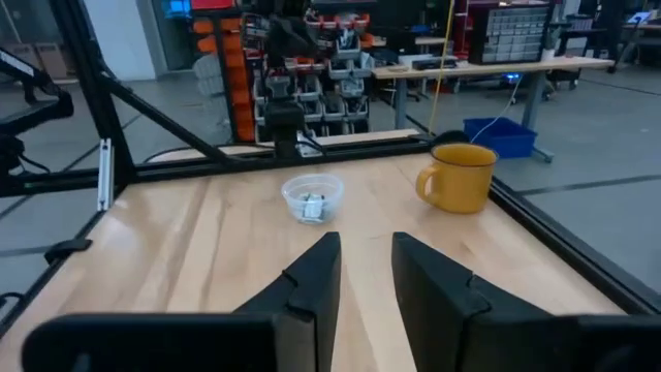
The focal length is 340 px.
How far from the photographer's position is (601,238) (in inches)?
73.00

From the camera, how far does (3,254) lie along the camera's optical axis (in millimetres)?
1849

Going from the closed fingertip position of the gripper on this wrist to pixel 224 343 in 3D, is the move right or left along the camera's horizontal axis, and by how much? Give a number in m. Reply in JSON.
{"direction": "left", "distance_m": 0.022}

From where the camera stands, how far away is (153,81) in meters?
5.12

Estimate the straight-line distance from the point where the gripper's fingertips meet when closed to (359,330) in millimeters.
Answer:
307

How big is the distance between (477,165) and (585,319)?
0.54m

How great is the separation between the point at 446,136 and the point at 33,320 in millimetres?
833

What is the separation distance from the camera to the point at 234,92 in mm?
2486

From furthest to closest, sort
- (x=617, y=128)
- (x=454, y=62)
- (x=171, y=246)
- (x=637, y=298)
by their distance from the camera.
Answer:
(x=617, y=128) → (x=454, y=62) → (x=171, y=246) → (x=637, y=298)

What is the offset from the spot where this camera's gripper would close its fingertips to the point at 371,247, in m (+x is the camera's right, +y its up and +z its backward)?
(0.049, -0.073, -0.399)

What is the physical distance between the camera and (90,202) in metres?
0.66

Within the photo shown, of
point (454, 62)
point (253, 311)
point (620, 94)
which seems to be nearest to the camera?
point (253, 311)

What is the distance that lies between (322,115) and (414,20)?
240.5 cm

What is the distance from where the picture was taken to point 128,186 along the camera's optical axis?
0.73m

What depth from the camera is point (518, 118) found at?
11.127 feet

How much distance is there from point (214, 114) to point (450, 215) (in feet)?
8.07

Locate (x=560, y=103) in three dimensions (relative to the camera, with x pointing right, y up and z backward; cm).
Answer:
(293.0, 107.4, -424.1)

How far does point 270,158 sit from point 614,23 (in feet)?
18.72

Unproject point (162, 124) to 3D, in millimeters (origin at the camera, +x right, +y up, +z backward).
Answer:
(-357, 133, -698)

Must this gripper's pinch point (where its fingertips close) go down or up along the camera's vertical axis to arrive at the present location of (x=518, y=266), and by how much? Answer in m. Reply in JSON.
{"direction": "down", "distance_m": 0.091}

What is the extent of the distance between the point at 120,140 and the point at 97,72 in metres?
0.14

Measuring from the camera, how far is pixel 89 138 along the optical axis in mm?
3460

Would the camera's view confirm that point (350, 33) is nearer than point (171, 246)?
No

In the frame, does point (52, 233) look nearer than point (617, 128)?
Yes

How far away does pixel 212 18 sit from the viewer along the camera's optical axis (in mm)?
2205

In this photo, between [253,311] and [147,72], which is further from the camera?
[147,72]

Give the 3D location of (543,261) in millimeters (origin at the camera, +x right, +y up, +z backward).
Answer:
(297, -105, -464)
